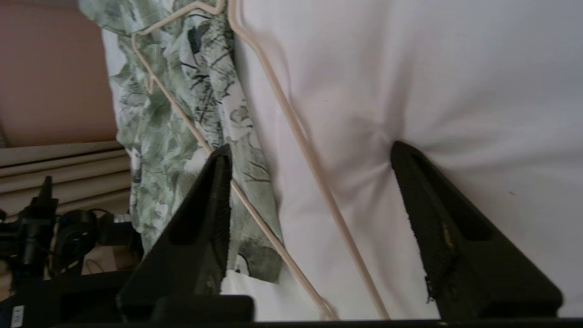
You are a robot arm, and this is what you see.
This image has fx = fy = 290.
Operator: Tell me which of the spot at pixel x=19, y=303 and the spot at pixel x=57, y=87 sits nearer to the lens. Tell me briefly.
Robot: The nearer one is the spot at pixel x=19, y=303.
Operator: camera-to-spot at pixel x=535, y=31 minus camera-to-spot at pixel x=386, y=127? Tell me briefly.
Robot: Depth difference is -39 millimeters.
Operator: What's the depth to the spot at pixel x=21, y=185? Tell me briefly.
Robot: Close to 1341 millimeters.
